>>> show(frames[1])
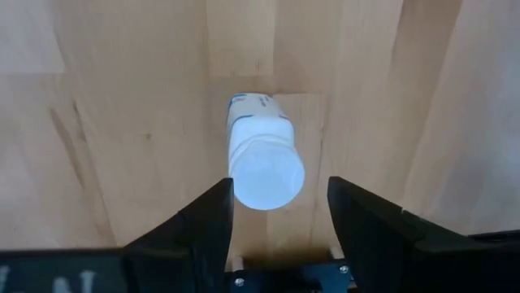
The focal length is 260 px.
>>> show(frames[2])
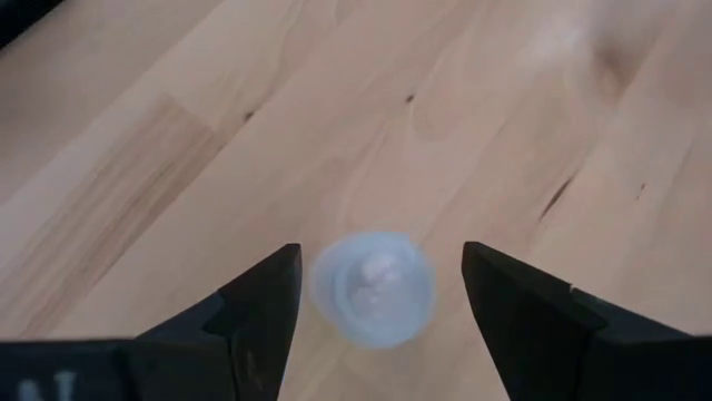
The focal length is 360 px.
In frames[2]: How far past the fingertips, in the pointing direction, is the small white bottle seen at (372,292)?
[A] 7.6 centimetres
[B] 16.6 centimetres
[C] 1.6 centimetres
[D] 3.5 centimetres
[D]
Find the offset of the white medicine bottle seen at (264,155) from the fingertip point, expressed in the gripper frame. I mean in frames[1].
0.9 centimetres to the left, 0.6 centimetres up, 2.4 centimetres forward.
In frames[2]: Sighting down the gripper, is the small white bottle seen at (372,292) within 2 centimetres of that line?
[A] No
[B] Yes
[A]
